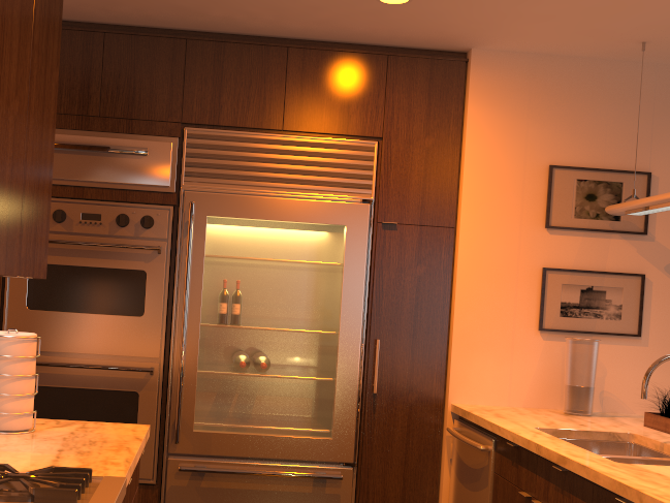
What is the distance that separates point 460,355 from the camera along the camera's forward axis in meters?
4.37

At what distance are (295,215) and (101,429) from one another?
1.76 metres

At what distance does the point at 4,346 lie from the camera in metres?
2.59

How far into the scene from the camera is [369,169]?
4402 millimetres

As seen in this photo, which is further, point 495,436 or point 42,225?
point 495,436

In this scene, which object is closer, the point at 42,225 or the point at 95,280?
the point at 42,225

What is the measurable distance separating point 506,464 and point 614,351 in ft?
3.81

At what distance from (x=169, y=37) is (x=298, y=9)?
2.28 feet

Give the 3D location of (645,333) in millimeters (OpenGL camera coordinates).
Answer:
(1481, -394, -4492)

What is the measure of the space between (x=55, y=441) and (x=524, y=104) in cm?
285

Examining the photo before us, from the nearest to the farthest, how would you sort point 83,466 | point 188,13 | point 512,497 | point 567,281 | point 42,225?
point 83,466
point 42,225
point 512,497
point 188,13
point 567,281

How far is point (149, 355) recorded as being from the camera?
13.8 feet

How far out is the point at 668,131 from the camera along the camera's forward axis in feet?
14.9

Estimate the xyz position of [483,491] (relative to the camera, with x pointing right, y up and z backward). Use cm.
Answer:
(61, -99, -380)

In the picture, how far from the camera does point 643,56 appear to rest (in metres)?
4.45

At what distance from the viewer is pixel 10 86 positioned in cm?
231

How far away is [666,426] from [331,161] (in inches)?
73.2

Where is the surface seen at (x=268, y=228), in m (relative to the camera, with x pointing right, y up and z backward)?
(-0.31, 0.11, -4.32)

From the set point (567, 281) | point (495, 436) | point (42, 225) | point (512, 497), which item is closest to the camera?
point (42, 225)

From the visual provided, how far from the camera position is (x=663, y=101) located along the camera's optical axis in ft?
14.9

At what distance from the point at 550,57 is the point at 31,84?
2.72 metres

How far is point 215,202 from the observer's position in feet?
14.0

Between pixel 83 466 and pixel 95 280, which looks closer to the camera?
pixel 83 466
